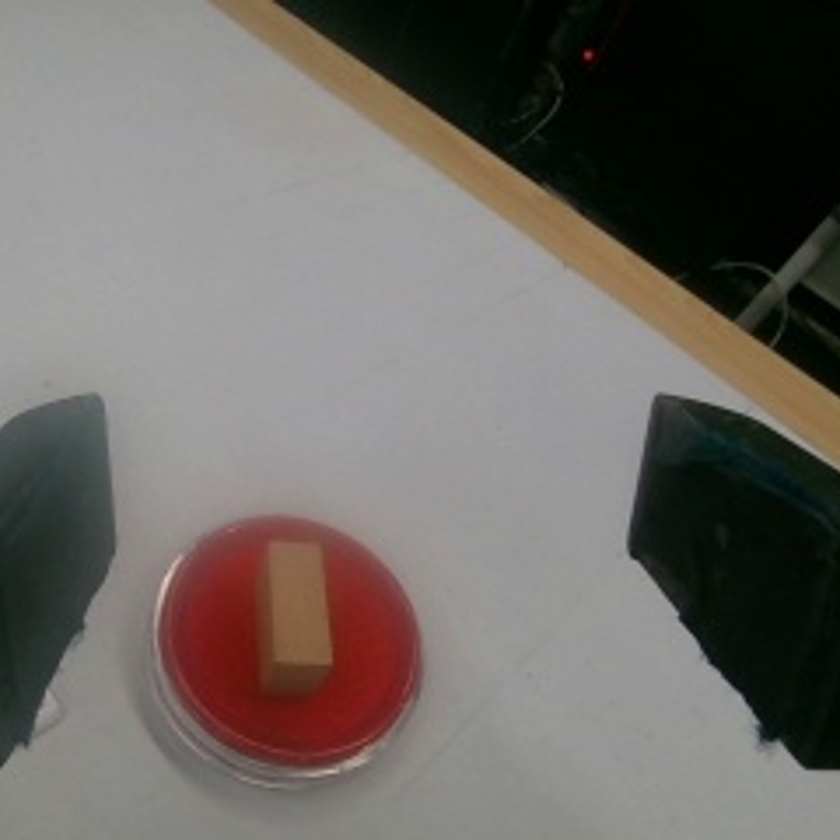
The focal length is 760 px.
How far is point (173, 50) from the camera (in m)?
0.474
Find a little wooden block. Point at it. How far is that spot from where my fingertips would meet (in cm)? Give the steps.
Where the fingertips would meet: pixel (373, 464), depth ≈ 11.2 cm
Little wooden block: pixel (292, 614), depth ≈ 19.4 cm
Forward = object depth - fingertip depth = 19.4 - 11.2 = 8.2 cm
Right of the fingertips ≈ -1.4 cm
Down from the fingertips ≈ 4.3 cm
Distance = sqrt(forward^2 + right^2 + down^2) = sqrt(8.2^2 + (-1.4)^2 + 4.3^2) = 9.4 cm
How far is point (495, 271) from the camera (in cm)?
39.9
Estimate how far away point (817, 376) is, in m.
1.614
